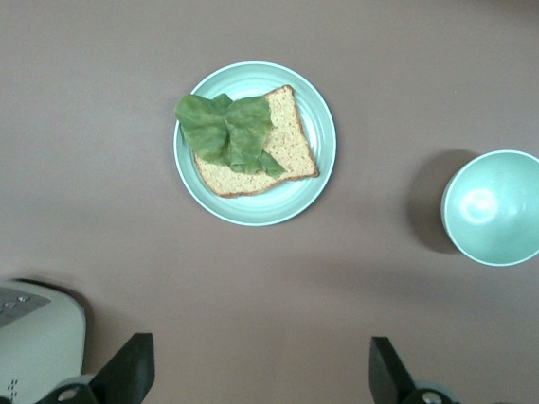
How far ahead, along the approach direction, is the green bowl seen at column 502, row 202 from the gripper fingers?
The green bowl seen at column 502, row 202 is 12.0 in ahead.

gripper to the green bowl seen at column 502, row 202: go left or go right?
It's right for the green bowl seen at column 502, row 202.

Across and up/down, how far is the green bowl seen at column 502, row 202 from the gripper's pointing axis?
You'd move 11.2 in right and 2.2 in up.

